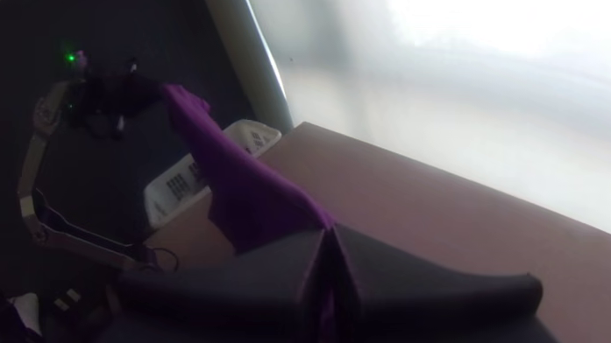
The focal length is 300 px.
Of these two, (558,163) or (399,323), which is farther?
(558,163)

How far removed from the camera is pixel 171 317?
43 mm

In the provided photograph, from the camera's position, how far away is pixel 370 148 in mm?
819

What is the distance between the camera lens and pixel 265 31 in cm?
121.2

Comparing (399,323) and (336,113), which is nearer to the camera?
(399,323)

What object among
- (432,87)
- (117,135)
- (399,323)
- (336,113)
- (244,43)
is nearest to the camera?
(399,323)

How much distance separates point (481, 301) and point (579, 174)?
72.6cm

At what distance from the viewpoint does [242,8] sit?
1.246 meters

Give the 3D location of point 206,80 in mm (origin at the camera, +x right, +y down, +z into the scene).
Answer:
(-618, -553, 1726)

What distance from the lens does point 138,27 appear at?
1390 mm

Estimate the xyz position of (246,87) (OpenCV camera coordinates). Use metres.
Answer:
(-0.368, -0.516, 1.785)

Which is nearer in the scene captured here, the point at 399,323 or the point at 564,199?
the point at 399,323

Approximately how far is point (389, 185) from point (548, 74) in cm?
44.0

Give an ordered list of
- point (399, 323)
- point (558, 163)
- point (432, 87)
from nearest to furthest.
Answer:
1. point (399, 323)
2. point (558, 163)
3. point (432, 87)

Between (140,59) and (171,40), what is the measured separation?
0.705 ft

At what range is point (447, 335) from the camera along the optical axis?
0.039 metres

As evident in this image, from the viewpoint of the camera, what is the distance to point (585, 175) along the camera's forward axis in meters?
0.455

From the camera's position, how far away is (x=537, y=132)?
0.524 m

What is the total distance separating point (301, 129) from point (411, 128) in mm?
376

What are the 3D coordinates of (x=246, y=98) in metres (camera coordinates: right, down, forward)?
(-0.387, -0.472, 1.900)

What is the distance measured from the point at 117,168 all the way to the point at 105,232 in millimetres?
430

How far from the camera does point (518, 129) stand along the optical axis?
566mm

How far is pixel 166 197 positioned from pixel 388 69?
1017 millimetres
